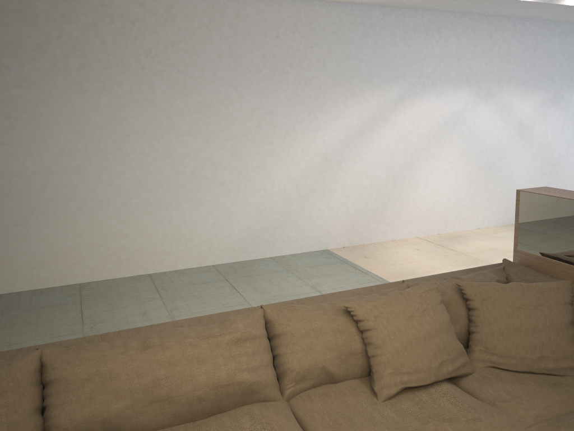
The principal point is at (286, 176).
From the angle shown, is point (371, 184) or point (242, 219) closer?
point (242, 219)

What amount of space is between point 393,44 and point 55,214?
3.67 meters

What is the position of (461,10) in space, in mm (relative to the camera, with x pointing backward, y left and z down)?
(-5414, -1902, -1806)

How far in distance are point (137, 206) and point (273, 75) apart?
5.76 ft

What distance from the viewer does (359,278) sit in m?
4.29

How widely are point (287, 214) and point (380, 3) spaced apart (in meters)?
2.31

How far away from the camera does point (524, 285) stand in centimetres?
211

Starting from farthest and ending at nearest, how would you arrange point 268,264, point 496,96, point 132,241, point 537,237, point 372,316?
point 496,96, point 268,264, point 132,241, point 537,237, point 372,316

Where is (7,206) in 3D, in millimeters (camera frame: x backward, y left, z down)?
(-3960, 2238, 238)

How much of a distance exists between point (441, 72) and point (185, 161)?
9.92 feet

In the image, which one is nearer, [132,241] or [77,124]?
[77,124]

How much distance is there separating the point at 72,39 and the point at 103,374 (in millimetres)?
3185

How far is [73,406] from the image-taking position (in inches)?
61.1

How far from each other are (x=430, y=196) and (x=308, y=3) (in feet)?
8.30

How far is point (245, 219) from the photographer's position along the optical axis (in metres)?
4.79

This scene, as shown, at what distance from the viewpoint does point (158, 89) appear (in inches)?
170

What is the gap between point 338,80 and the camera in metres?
5.02

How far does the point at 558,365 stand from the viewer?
6.35 feet

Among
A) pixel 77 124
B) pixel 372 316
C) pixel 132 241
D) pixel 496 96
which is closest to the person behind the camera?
pixel 372 316

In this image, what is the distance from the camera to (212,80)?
4.51 m

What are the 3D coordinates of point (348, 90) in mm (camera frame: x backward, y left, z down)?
(-5077, -629, -878)

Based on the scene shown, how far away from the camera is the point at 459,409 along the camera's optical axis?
1.74m

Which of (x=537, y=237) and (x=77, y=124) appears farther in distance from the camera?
(x=77, y=124)
